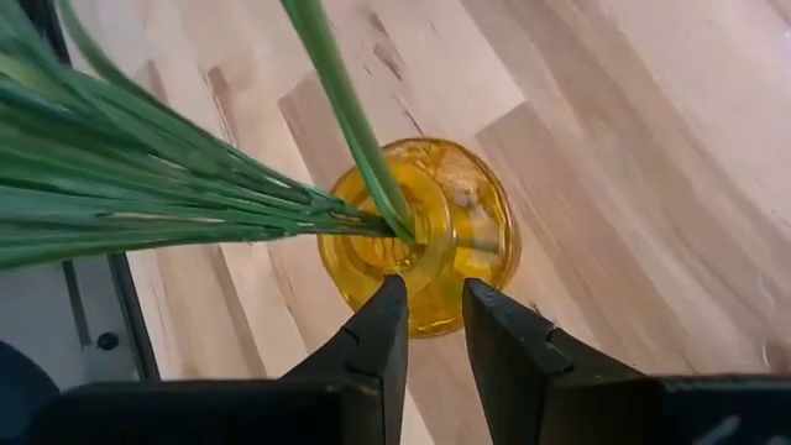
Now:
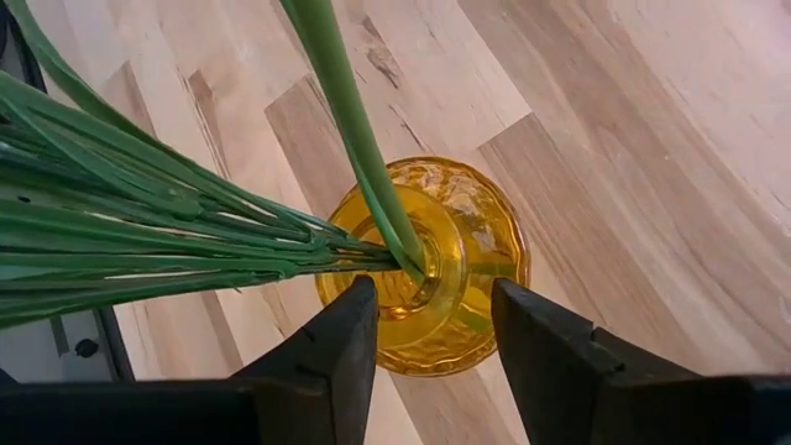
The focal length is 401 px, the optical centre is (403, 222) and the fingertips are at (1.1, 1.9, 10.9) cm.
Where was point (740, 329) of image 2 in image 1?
[721, 304]
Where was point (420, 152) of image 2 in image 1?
[419, 136]
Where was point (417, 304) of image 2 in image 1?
[409, 265]
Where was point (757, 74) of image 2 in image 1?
[738, 61]
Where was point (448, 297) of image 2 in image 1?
[437, 262]
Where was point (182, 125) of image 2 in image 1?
[201, 115]
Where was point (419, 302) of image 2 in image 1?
[411, 264]
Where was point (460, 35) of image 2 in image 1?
[461, 31]
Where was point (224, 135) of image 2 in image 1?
[239, 125]
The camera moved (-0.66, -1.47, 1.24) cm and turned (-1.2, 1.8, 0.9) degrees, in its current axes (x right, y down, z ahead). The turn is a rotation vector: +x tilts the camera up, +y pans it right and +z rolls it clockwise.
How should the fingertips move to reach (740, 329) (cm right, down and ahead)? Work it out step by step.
Match in image 1: (721, 304)
Lens distortion: small
With the camera's turn undone = (721, 304) rotated by (1.2, -1.8, -0.9) degrees = (701, 289)
Disparity in y = 289 - 329 = -40 px
Pixels from centre = 289 - 222 = 67 px
Depth = (focal length * move down - pixels from centre * move ahead) / disparity = (401 * (-1.47) - 67 * 1.24) / (-40) = (-589.47 - 83.08) / (-40) = -672.55 / (-40) = 16.8 cm
Right of the camera: about 14.3 cm
Down from the camera: about 4.5 cm
Offset = (right, down, depth) - fingertips = (14.3, 4.5, 16.8) - (1.1, 1.9, 10.9) = (13.2, 2.6, 5.9) cm
Would closing now pinch that exact spot? no
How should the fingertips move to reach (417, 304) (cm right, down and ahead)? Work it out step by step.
Match in image 1: (409, 265)
Lens distortion: small
With the camera's turn undone = (409, 265) rotated by (1.2, -1.8, -0.9) degrees = (397, 257)
Disparity in y = 257 - 304 = -47 px
Pixels from centre = 257 - 222 = 35 px
Depth = (focal length * move down - pixels from centre * move ahead) / disparity = (401 * (-1.47) - 35 * 1.24) / (-47) = (-589.47 - 43.4) / (-47) = -632.87 / (-47) = 13.5 cm
Right of the camera = (x - centre x) * depth / focal length = (417 - 403) * 13.5 / 401 = 0.5 cm
Down from the camera = (y - centre y) * depth / focal length = (304 - 222) * 13.5 / 401 = 2.8 cm
Offset = (right, down, depth) - fingertips = (0.5, 2.8, 13.5) - (1.1, 1.9, 10.9) = (-0.6, 0.9, 2.6) cm
Would closing now pinch that exact spot? no
